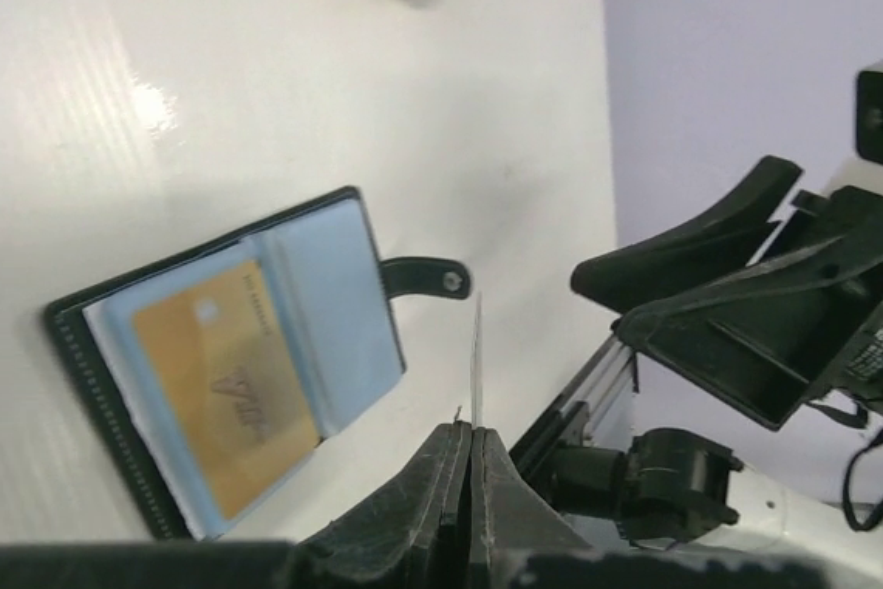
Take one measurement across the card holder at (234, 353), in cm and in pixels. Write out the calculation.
True size ~ 9.4 cm
Edges: (224, 237), (327, 438)
Apparent size = sqrt((327 - 224)**2 + (438 - 237)**2) = 226 px
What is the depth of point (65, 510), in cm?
18.4
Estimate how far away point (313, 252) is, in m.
0.260
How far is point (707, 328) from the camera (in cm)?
22.7
